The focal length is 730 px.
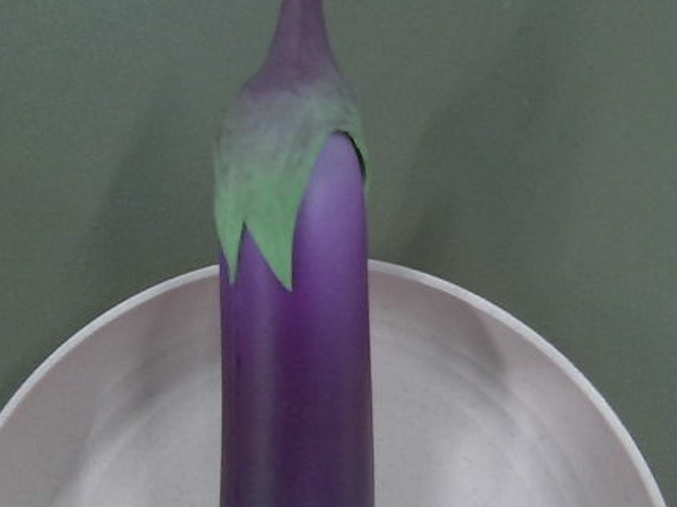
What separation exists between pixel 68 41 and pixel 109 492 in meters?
0.145

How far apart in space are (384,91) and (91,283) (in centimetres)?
11.0

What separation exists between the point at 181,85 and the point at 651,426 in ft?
0.587

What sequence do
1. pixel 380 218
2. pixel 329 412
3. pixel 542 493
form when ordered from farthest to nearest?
pixel 380 218
pixel 542 493
pixel 329 412

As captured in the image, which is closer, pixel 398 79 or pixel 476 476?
pixel 476 476

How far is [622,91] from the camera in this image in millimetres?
229

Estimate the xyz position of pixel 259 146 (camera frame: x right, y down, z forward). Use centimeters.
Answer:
(-1.7, -2.3, 15.7)

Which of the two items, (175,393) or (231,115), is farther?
(175,393)

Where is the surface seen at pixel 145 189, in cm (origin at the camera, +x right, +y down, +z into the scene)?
(-6.2, -2.0, 23.4)

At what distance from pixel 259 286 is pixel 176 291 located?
4.7 cm

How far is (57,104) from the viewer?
240 millimetres

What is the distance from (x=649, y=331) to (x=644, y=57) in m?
0.085

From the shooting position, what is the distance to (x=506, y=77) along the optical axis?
0.761 ft

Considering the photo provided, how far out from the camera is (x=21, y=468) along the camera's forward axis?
0.661ft

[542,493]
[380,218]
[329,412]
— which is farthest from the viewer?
[380,218]

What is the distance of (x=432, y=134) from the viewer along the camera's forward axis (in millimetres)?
230

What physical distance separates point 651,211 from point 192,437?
154 millimetres

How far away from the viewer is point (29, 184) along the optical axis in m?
0.237

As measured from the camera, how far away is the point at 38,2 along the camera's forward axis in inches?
9.68

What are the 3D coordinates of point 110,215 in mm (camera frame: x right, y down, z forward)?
(-73, -12, 233)

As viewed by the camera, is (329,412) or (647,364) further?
(647,364)

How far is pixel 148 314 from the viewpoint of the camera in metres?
0.200

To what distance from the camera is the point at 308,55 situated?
164 millimetres
